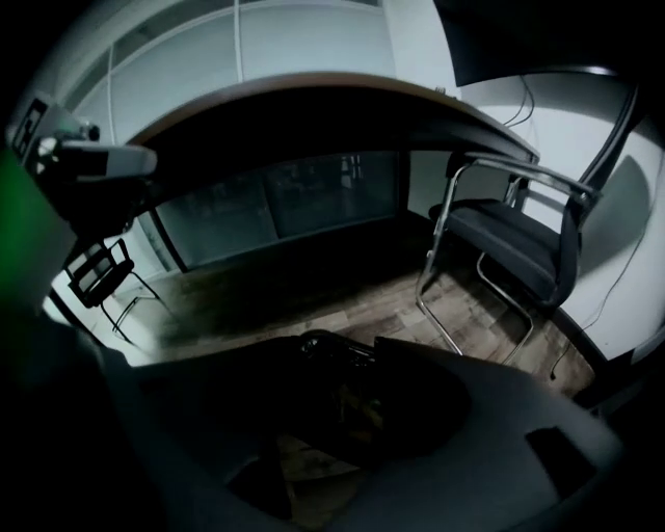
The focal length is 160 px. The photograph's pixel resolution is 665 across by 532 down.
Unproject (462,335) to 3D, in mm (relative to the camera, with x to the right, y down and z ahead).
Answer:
(535, 300, 511)

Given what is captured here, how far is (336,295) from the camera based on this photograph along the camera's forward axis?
78.1 cm

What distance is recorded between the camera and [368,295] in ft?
2.484

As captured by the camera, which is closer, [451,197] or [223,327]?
[451,197]

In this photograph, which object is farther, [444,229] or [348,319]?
[348,319]

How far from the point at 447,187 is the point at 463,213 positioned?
0.351 ft

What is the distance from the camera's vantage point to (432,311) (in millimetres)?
631

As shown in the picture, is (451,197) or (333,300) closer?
(451,197)

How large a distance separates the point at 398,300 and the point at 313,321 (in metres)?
0.412

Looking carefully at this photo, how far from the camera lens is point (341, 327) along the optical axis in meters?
0.639

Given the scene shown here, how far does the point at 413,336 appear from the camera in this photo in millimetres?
564

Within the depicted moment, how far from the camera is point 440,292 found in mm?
699

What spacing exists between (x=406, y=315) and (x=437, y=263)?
1.468 feet

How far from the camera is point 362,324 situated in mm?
641

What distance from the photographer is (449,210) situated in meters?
0.415

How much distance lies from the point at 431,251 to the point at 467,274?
48.4 cm

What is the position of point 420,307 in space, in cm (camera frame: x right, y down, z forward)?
(39.2, 20.1, 64.9)
